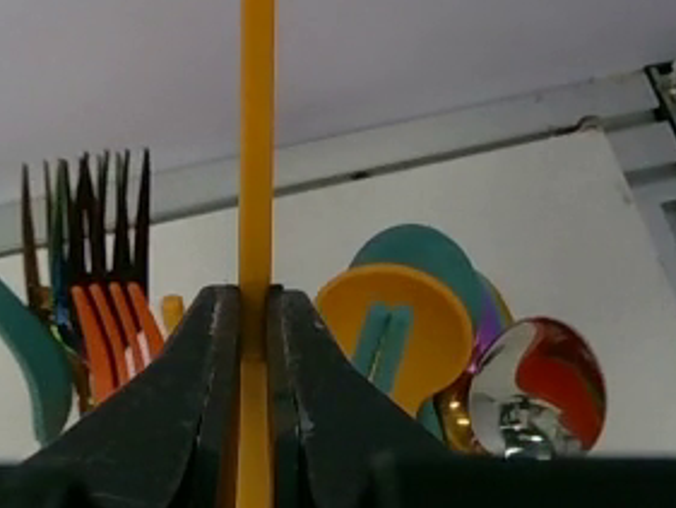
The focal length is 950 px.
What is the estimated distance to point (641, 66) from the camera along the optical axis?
0.46 m

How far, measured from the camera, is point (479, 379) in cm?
23.7

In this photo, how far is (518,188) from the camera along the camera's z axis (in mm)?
420

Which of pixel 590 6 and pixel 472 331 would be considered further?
pixel 590 6

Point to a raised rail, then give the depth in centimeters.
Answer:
(645, 119), 45.6 centimeters

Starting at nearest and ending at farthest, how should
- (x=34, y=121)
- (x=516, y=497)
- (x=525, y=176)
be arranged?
(x=516, y=497) → (x=34, y=121) → (x=525, y=176)

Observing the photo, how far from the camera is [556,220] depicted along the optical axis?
1.355 feet

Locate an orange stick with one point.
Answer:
(256,37)

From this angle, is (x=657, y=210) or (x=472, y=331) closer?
(x=472, y=331)

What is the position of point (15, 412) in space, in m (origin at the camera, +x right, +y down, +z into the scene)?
(-0.132, 0.065, 0.382)

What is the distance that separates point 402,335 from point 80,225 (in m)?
0.09

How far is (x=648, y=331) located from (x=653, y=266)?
29mm

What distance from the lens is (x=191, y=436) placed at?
3.47 inches

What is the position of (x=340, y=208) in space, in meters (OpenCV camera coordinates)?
(0.001, -0.021, 0.418)

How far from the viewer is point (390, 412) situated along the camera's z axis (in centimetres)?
9.4

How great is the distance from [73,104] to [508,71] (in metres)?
0.20

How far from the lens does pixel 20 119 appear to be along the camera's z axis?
383 millimetres

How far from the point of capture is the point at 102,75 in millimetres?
372

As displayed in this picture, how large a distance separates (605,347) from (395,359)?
0.18m
